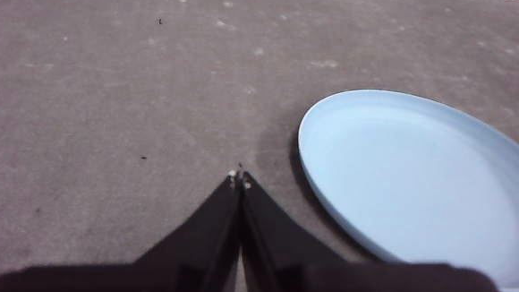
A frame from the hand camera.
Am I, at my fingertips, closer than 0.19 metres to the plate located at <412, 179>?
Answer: No
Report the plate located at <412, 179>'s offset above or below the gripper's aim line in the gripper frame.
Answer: 0.097 metres down
